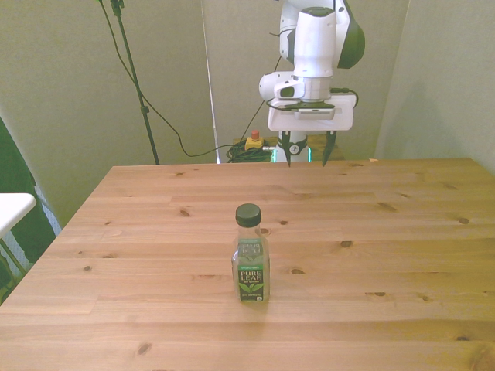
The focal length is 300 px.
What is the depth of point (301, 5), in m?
0.813
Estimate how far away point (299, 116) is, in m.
0.704
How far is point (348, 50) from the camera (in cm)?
68.9
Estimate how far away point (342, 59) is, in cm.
70.3
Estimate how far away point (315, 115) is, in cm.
70.2
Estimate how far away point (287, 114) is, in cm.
70.4
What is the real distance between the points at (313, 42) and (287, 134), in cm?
21.0
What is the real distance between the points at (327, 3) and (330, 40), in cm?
23.8
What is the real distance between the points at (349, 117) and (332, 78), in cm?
10.2
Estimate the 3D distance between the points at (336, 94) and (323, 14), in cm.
17.0
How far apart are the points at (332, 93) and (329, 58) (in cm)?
8.6
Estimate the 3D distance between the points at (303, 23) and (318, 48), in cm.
5.7
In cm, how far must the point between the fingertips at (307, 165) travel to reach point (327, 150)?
6.4
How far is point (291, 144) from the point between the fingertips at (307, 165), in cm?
7.5
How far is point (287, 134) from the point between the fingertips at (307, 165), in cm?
10.2
